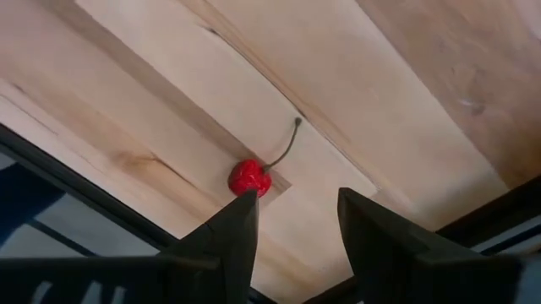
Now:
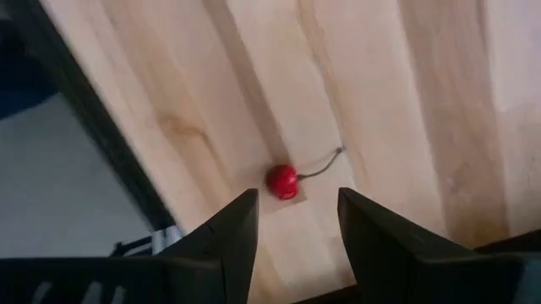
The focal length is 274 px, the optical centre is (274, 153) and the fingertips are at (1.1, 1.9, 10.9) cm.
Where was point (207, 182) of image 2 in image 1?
[185, 200]
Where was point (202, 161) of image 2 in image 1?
[169, 182]
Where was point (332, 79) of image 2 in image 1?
[245, 42]
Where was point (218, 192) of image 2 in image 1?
[200, 205]
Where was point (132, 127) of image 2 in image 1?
[95, 174]
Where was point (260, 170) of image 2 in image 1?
[228, 172]
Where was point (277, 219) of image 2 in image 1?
[272, 212]
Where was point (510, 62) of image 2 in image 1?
out of view
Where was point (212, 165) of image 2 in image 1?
[181, 183]
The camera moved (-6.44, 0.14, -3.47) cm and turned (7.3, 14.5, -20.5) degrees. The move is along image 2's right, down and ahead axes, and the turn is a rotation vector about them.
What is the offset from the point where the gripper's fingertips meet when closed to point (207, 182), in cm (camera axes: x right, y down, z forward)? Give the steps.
Same point in image 1: (185, 200)
Lens distortion: small
With the camera's turn undone = (185, 200) rotated by (-7.3, -14.5, 20.5) degrees = (77, 191)
Disparity in x = 77 - 207 = -130 px
Pixels from centre = 77 - 274 = -197 px
Depth = (focal length * move right - pixels from centre * move ahead) / disparity = (274 * (-6.44) - (-197) * (-3.47)) / (-130) = (-1764.56 - 683.59) / (-130) = -2448.15 / (-130) = 18.8 cm
Right of the camera = (x - centre x) * depth / focal length = (207 - 274) * 18.8 / 274 = -4.6 cm
Down from the camera = (y - centre y) * depth / focal length = (182 - 153) * 18.8 / 274 = 2.0 cm
From the fingertips = (right, down, depth) - fingertips = (-4.6, 2.0, 18.8) - (1.1, 1.9, 10.9) = (-5.7, 0.1, 7.9) cm
Between the fingers? no
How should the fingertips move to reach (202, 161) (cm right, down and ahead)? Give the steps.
Same point in image 1: (169, 182)
Lens distortion: small
With the camera's turn undone = (169, 182) rotated by (-7.3, -14.5, 20.5) degrees = (67, 165)
Disparity in x = 67 - 202 = -135 px
Pixels from centre = 67 - 274 = -207 px
Depth = (focal length * move right - pixels from centre * move ahead) / disparity = (274 * (-6.44) - (-207) * (-3.47)) / (-135) = (-1764.56 - 718.29) / (-135) = -2482.85 / (-135) = 18.4 cm
Right of the camera = (x - centre x) * depth / focal length = (202 - 274) * 18.4 / 274 = -4.8 cm
Down from the camera = (y - centre y) * depth / focal length = (161 - 153) * 18.4 / 274 = 0.5 cm
From the fingertips = (right, down, depth) - fingertips = (-4.8, 0.5, 18.4) - (1.1, 1.9, 10.9) = (-5.9, -1.4, 7.5) cm
Between the fingers? no
